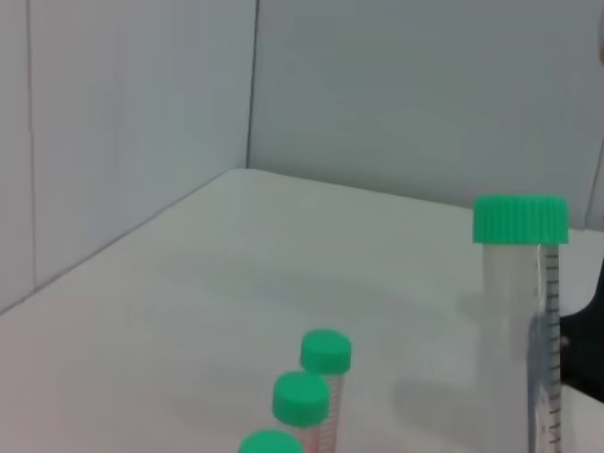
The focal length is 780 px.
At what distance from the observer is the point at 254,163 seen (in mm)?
914

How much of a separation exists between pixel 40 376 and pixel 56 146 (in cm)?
16.7

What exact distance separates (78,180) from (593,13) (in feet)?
1.65

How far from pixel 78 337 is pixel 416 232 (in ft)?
1.17

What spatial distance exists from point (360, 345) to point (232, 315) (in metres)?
0.10

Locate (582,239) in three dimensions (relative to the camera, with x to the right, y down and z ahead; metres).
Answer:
(0.284, 0.013, 0.792)

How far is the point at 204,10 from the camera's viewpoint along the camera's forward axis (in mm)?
733

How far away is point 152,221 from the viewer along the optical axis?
2.384 feet

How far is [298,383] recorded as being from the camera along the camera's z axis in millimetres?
292

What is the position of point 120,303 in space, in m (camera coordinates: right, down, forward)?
(-0.131, 0.056, 0.577)

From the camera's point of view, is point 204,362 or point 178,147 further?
point 178,147

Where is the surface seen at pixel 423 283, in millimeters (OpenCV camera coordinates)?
(102, 48, 658)

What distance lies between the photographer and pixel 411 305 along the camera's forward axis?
0.62m

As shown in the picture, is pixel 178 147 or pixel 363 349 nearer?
pixel 363 349

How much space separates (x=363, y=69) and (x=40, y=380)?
0.49 metres

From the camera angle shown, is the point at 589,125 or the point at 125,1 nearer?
the point at 125,1

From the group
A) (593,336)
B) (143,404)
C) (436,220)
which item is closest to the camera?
(593,336)

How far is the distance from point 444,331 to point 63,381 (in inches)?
10.58

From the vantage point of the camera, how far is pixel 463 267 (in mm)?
698

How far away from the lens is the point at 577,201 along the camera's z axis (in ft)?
2.68

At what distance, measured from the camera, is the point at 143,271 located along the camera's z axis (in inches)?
24.79

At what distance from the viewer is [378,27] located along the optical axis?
2.682ft

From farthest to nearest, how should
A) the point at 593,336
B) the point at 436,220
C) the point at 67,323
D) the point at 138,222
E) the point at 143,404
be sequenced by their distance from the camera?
the point at 436,220, the point at 138,222, the point at 67,323, the point at 143,404, the point at 593,336
